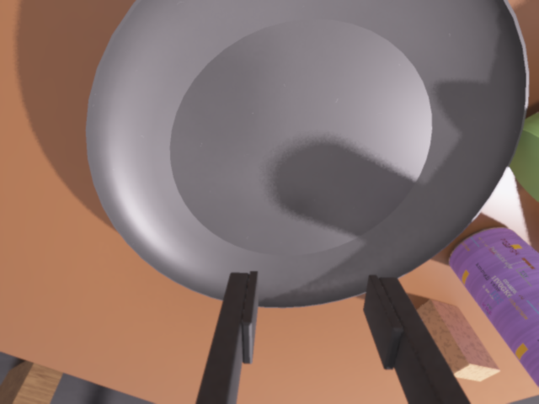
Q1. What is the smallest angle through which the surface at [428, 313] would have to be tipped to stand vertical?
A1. 0 degrees

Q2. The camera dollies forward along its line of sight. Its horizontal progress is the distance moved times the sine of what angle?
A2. 38 degrees

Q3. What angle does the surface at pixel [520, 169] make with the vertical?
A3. 0 degrees

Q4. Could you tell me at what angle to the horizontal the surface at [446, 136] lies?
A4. 23 degrees

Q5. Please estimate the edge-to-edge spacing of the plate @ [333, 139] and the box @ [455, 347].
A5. 9.6 cm

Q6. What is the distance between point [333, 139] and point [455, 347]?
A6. 21.3 cm

